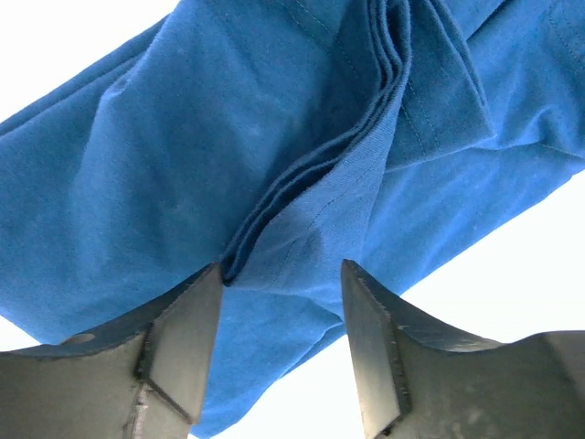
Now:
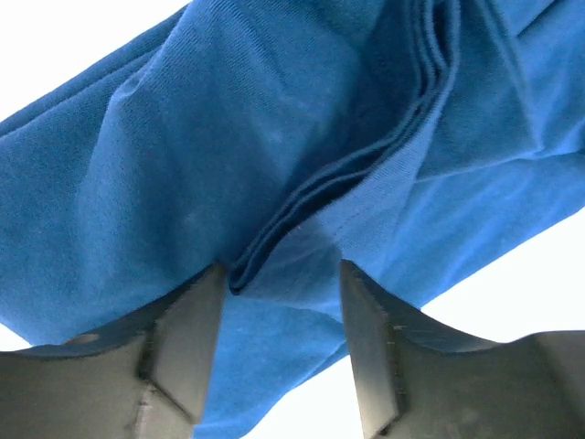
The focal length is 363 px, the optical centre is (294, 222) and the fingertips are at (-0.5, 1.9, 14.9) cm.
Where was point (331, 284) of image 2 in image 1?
[315, 271]
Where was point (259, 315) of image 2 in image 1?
[246, 304]
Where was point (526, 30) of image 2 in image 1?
[479, 30]
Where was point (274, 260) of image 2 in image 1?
[260, 249]
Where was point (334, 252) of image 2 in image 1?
[314, 239]
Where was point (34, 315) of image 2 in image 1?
[32, 303]
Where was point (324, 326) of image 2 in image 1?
[309, 313]
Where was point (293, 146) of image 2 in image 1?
[271, 140]
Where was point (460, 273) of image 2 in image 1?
[437, 259]
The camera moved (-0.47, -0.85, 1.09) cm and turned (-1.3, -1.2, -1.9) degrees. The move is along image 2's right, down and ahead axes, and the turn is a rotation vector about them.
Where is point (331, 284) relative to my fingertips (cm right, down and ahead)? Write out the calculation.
Same point in image 1: (315, 271)
Lens distortion: small
Without the rotation = (315, 271) rotated by (1.3, 1.2, 1.9) degrees = (321, 263)
Shift in y = 263 − 284 = -21 px
Pixels from centre = 263 − 222 = 41 px
Depth = (focal length × move down − pixels from centre × move ahead) / shift = (363 × (-0.85) − 41 × 1.09) / (-21) = (-308.55 − 44.69) / (-21) = -353.24 / (-21) = 16.8 cm
Right of the camera = (x − centre x) × depth / focal length = (331 − 294) × 16.8 / 363 = 1.7 cm
Down from the camera = (y − centre y) × depth / focal length = (284 − 222) × 16.8 / 363 = 2.9 cm
Offset = (right, down, depth) − fingertips = (1.7, 2.9, 16.8) − (-0.5, 1.9, 14.9) = (2.2, 1.0, 1.9) cm
Would closing now pinch that exact spot? no
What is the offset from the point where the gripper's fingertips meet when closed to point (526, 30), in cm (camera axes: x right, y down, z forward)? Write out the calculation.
Same point in image 1: (479, 30)
Lens distortion: small
Without the rotation = (479, 30) rotated by (1.3, 1.2, 1.9) degrees = (498, 24)
Shift in x = 498 − 526 = -28 px
Pixels from centre = 498 − 294 = 204 px
Depth = (focal length × move right − pixels from centre × move ahead) / shift = (363 × (-0.47) − 204 × 1.09) / (-28) = (-170.61 − 222.36) / (-28) = -392.97 / (-28) = 14.0 cm
Right of the camera ≈ 9.1 cm
Down from the camera ≈ -7.5 cm
Offset = (right, down, depth) − fingertips = (9.1, -7.5, 14.0) − (-0.5, 1.9, 14.9) = (9.6, -9.4, -0.9) cm
Would closing now pinch that exact spot? no
